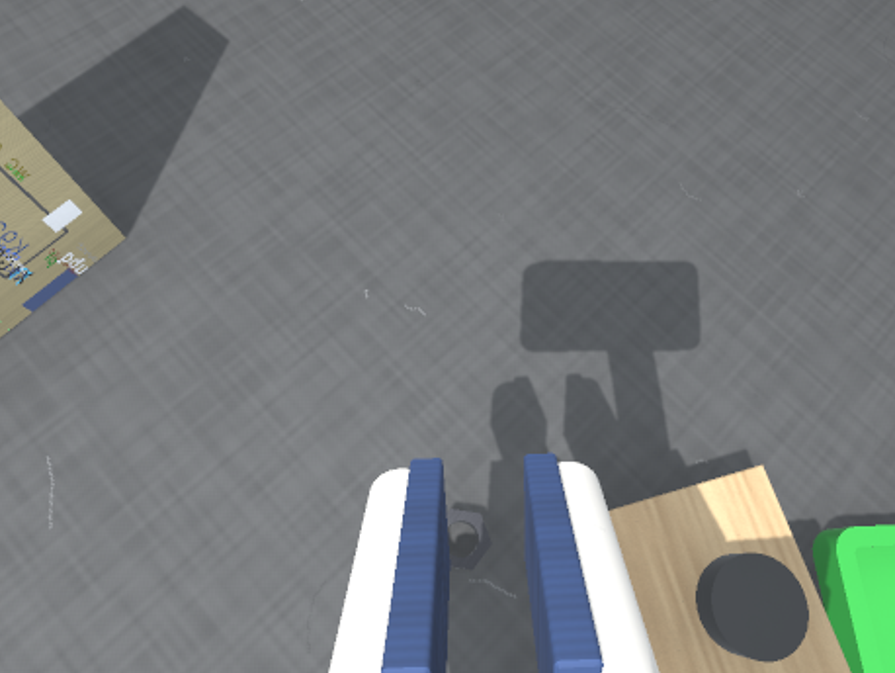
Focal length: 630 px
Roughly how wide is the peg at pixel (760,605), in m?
0.031m.

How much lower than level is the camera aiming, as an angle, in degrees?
70°.

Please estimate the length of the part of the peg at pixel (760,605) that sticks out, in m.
0.012m.

